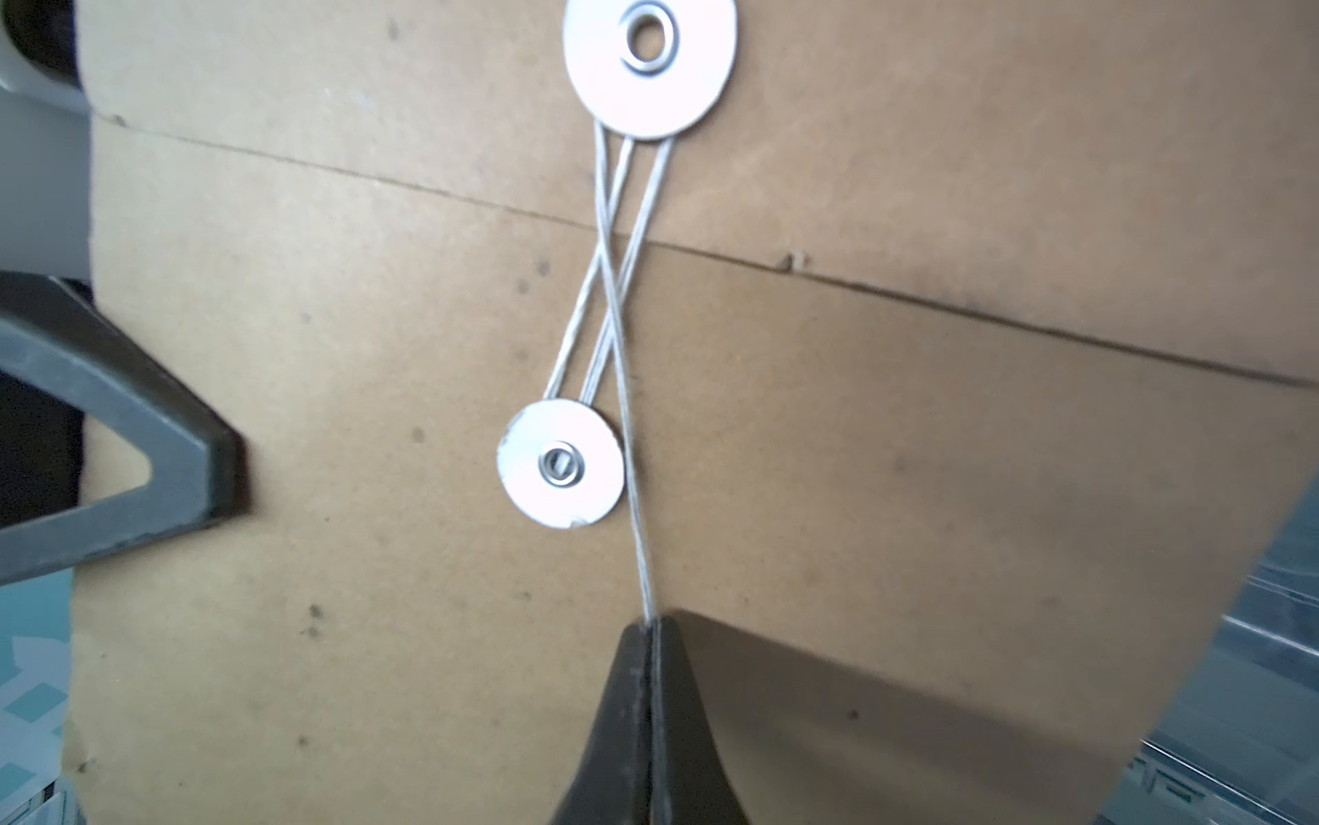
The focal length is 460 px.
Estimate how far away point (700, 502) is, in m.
0.087
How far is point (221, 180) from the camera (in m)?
0.087
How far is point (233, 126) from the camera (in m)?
0.084
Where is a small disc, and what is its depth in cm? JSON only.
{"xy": [560, 456], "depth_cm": 8.9}
